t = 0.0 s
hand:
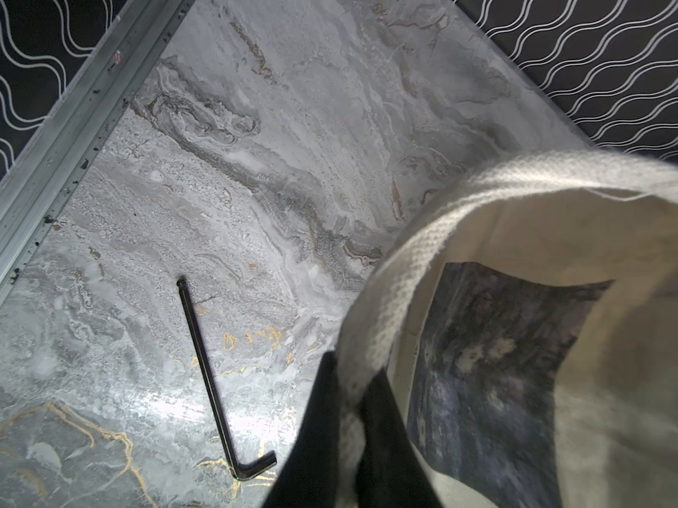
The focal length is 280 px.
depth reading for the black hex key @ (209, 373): 295 millimetres.
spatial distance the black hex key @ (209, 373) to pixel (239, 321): 52 millimetres.
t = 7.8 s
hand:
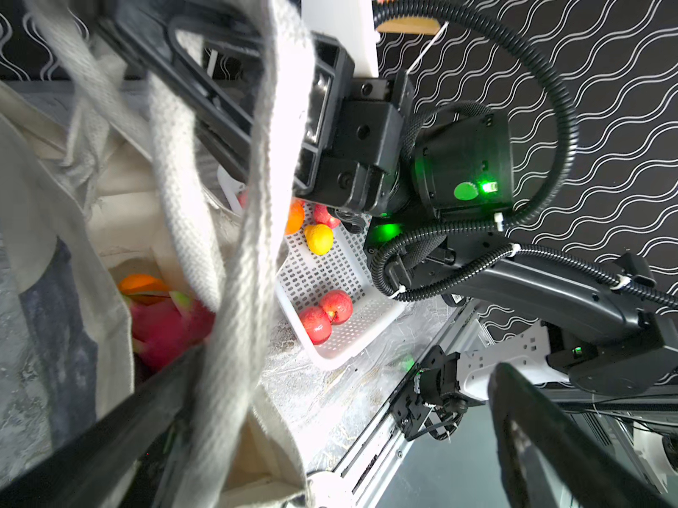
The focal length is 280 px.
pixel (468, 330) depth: 745 millimetres.
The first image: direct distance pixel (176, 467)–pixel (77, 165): 275 millimetres.
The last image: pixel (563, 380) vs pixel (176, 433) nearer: Pixel (176, 433).
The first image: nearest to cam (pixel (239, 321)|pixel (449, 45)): Pixel (239, 321).
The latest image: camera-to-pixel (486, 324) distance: 779 millimetres.
